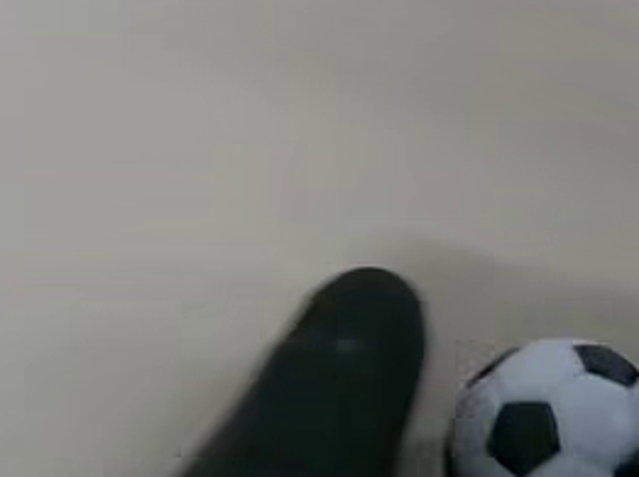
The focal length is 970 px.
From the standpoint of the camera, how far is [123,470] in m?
0.097

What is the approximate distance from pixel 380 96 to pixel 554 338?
0.043 metres

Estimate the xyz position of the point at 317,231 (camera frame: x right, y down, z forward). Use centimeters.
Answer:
(0.0, -0.1, 11.1)

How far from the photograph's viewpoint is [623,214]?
10.8 cm

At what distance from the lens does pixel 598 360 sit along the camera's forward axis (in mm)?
96

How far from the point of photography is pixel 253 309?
0.344ft

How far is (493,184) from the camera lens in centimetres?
11.4

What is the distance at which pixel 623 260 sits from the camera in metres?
0.106

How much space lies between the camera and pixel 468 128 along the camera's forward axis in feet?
0.397

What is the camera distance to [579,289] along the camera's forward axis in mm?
103

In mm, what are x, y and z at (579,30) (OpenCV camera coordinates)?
(36, -29, 133)

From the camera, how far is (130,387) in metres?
0.102

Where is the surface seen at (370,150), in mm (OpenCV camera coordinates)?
(6, -11, 119)
